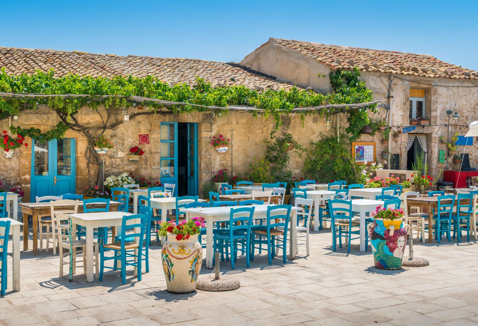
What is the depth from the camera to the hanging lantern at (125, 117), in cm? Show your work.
Opposite edges: (124, 108), (126, 124)
Real span across the line of sight ≈ 38.4 cm
Span in pixels = √((126 - 124)² + (124 - 108)²) = 16 px
Focal length ≈ 490 px
Depth = focal length · real span / span in pixels = 490 · 38.4 / 16 = 1176.0 cm
